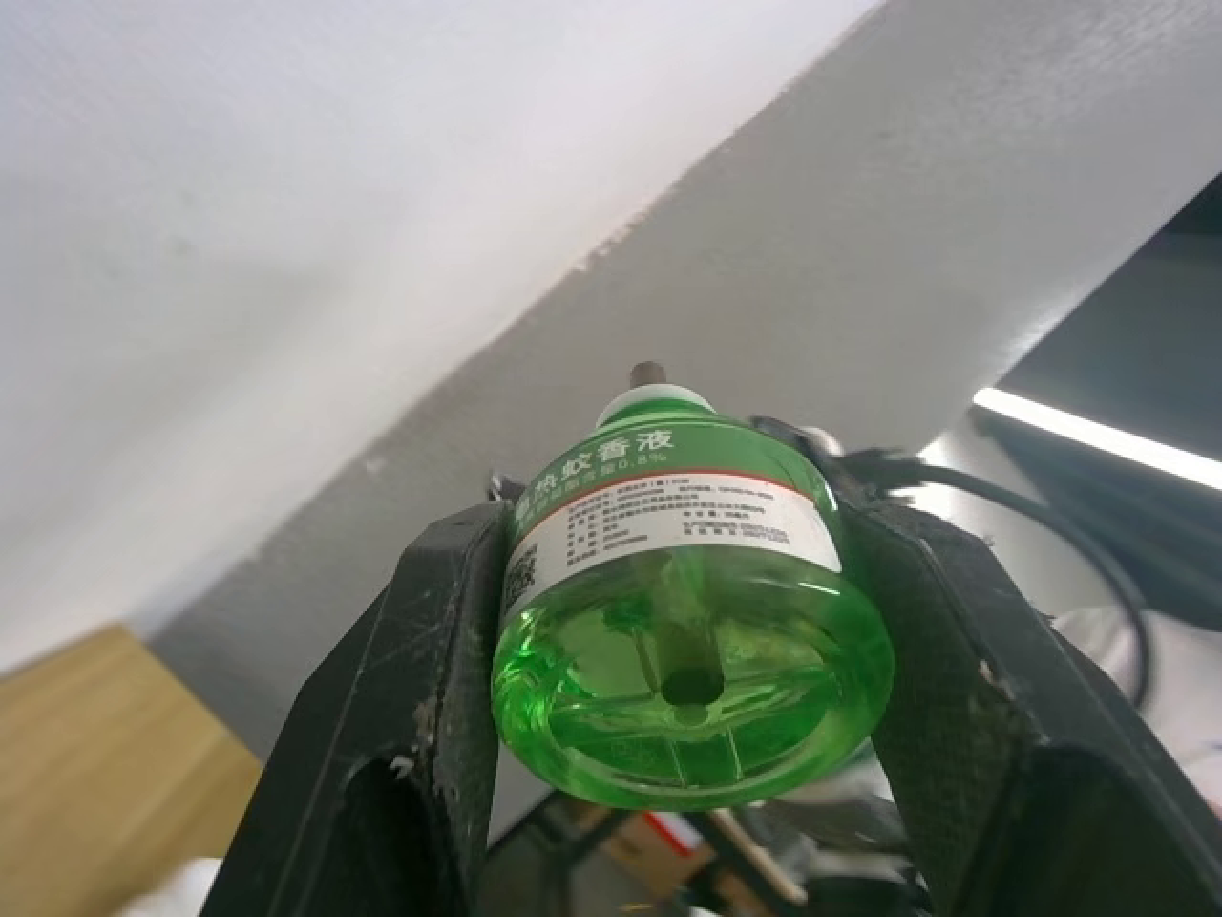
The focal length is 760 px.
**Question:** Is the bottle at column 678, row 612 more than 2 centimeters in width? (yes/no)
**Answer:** Yes.

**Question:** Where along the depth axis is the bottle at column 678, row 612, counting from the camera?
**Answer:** Approximately 7.2 centimeters.

